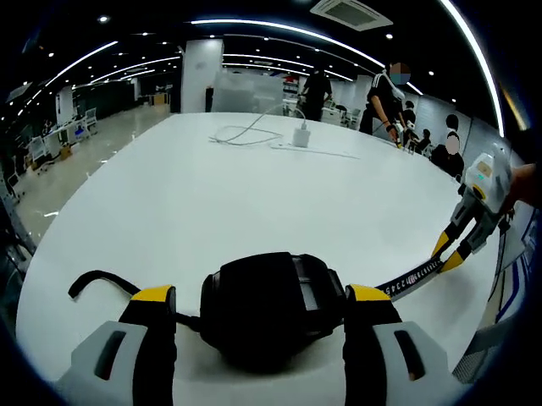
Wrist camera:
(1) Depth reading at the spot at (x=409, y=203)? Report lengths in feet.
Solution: ~1.1 ft.
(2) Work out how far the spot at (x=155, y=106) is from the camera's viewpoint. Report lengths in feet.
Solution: ~13.0 ft.
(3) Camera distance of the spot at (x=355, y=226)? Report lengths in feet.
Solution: ~0.8 ft.
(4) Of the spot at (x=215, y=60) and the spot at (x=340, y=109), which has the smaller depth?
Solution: The spot at (x=215, y=60).
